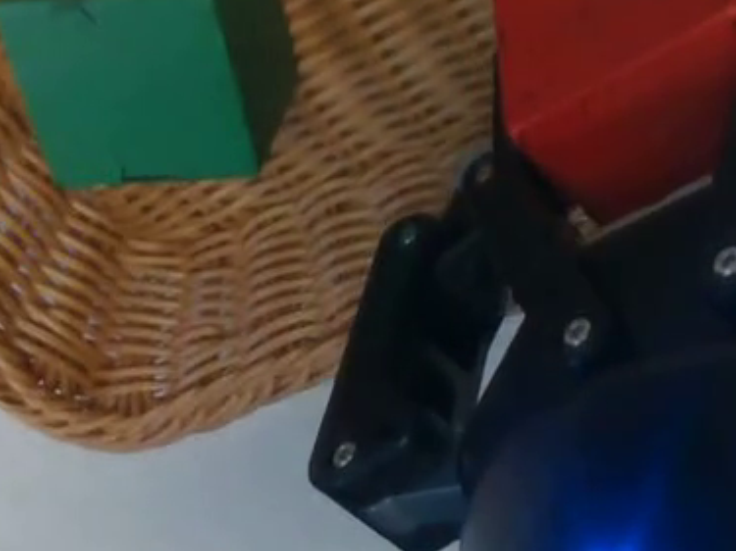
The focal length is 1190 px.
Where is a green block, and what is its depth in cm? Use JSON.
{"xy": [150, 46], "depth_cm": 26.6}
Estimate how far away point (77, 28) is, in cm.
26.4
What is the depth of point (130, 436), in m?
0.34
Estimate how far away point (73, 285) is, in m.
0.34
